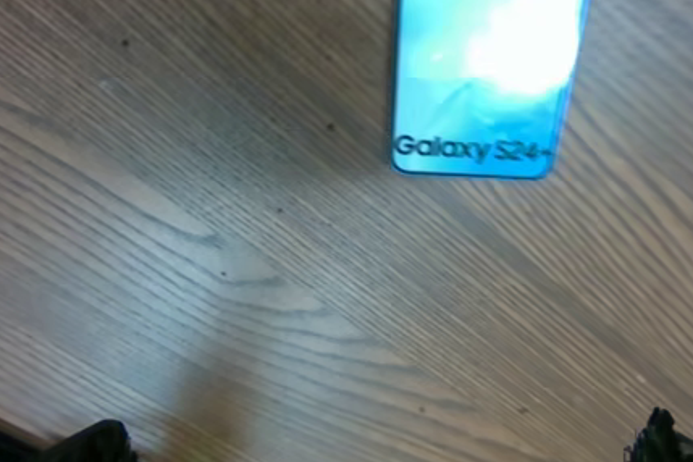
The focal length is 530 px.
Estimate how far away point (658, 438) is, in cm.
9.3
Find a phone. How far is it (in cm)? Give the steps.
Position in the image: (490, 25)
Endpoints: (396, 69), (571, 77)
Size in pixels = sqrt((571 - 396)**2 + (77 - 69)**2) = 175 px
True size ~ 7.4 cm
Depth = focal length * true size / size in pixels = 530 * 7.4 / 175 = 22.4 cm
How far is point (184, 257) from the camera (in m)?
0.271
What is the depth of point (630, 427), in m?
0.329
